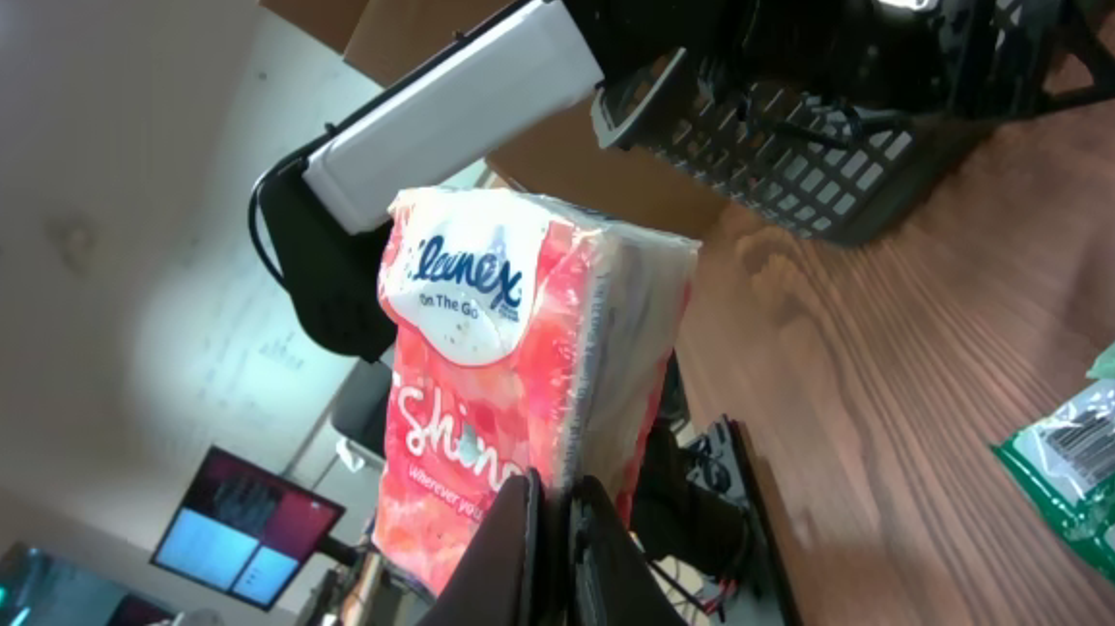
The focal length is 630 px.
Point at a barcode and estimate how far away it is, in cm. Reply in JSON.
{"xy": [1090, 441], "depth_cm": 34.6}
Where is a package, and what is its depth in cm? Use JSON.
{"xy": [536, 290], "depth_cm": 9.8}
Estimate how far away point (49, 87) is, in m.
2.650
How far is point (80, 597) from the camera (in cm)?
367.8
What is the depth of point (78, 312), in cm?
308.1
